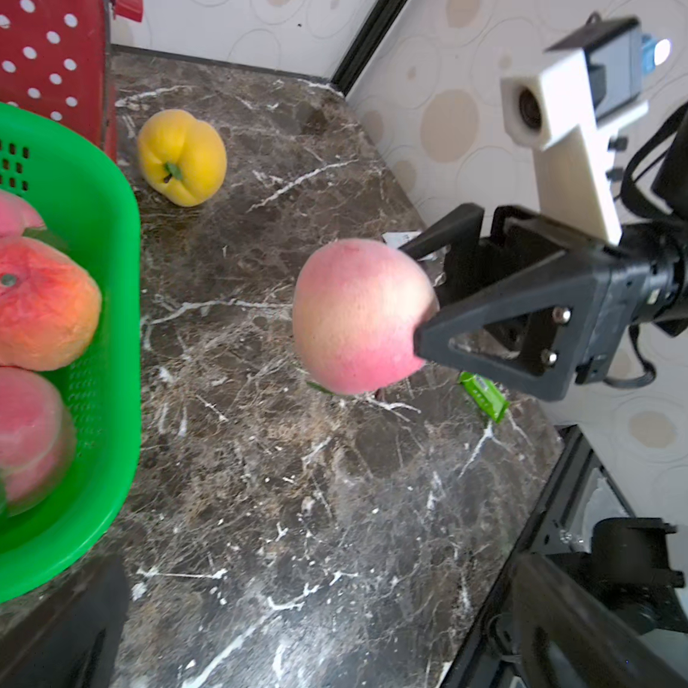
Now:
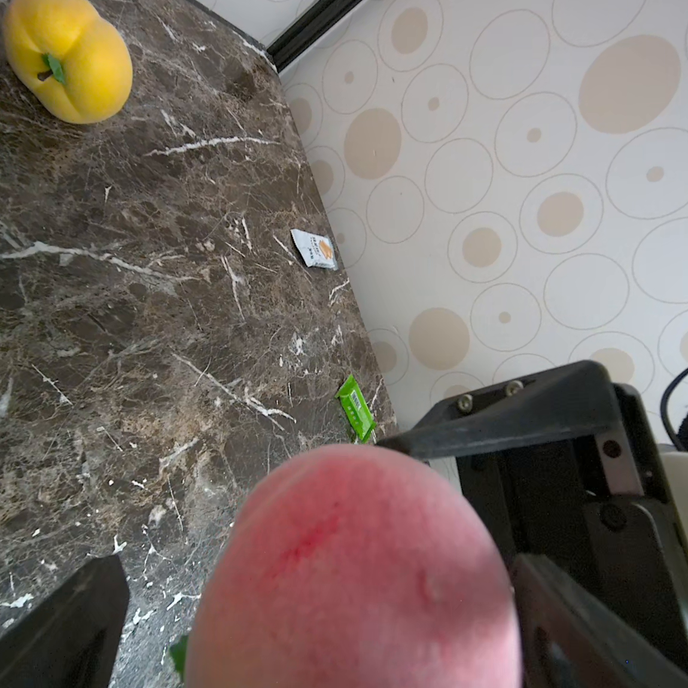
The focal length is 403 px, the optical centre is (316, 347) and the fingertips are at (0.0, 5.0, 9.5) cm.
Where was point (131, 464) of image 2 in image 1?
[280, 464]
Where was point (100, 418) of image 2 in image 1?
[250, 429]
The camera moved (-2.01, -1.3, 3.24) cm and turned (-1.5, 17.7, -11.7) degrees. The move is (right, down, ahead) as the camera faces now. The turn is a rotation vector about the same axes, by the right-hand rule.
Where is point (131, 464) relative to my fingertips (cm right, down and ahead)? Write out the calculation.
Same point in image 1: (280, 464)
Lens distortion: small, but non-square pixels can throw off triangulation
Depth ≈ 30.5 cm
Right of the camera ≈ -14.0 cm
Down from the camera ≈ 8.3 cm
From the fingertips = (right, down, depth) - fingertips = (-14.0, 8.3, 30.5) - (0.0, 5.0, 9.5) = (-14.0, 3.3, 21.0) cm
Would closing now pinch that exact spot? no
